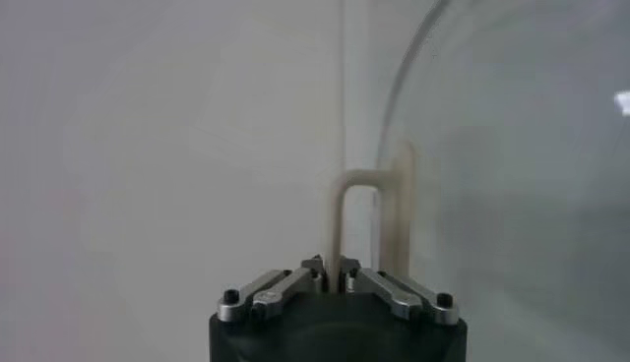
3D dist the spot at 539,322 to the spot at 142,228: 56.1 cm.
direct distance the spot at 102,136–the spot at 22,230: 20.3 cm.
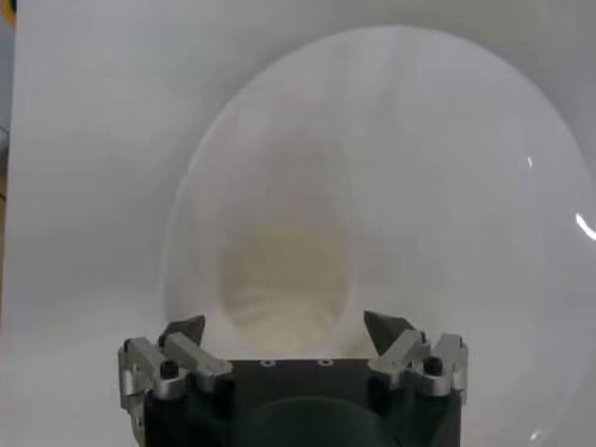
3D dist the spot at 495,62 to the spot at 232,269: 21.8 cm.
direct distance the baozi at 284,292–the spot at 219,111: 12.2 cm.
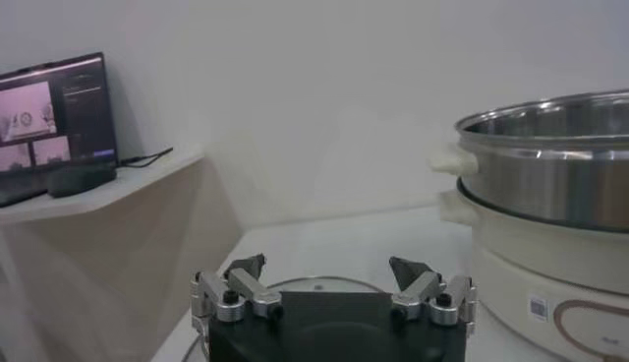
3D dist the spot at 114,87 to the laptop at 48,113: 15.4 cm.
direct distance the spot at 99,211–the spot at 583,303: 95.7 cm.
